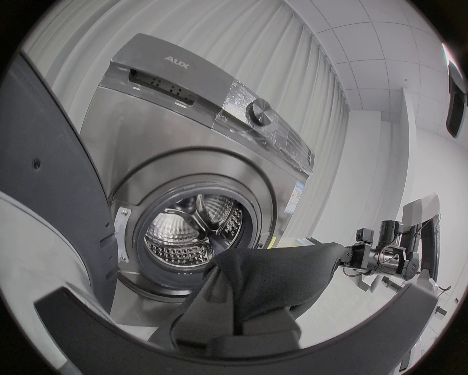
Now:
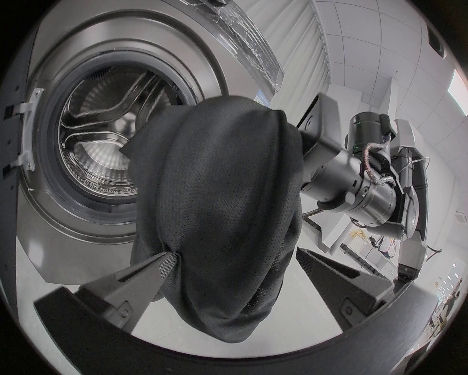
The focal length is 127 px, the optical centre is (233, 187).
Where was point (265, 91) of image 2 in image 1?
[301, 179]
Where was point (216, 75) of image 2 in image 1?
[266, 185]
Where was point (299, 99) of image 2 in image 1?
[324, 140]
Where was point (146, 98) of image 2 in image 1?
hidden
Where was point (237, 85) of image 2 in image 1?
[281, 186]
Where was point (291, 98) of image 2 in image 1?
[317, 141]
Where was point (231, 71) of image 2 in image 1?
[276, 179]
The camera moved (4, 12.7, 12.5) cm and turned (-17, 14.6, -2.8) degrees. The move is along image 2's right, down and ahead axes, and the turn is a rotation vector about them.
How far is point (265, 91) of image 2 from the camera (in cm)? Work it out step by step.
Same point in image 1: (301, 179)
Lens distortion: too large to triangulate
Estimated depth ≈ 29.9 cm
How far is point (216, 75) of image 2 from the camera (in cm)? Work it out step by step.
Same point in image 1: (266, 185)
Lens distortion: too large to triangulate
Estimated depth ≈ 20.4 cm
